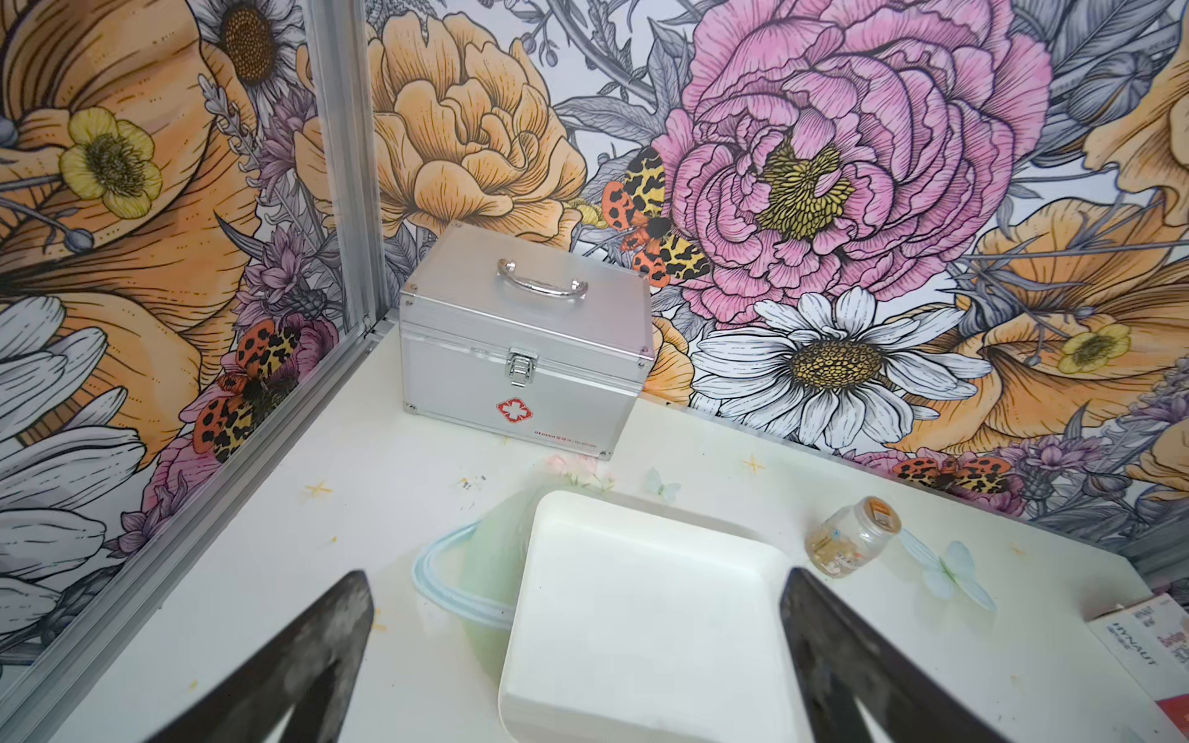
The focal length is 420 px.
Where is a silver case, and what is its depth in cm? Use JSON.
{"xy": [477, 323], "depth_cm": 40.2}
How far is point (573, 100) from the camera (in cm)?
42.8
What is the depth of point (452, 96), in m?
0.45
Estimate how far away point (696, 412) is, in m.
0.62
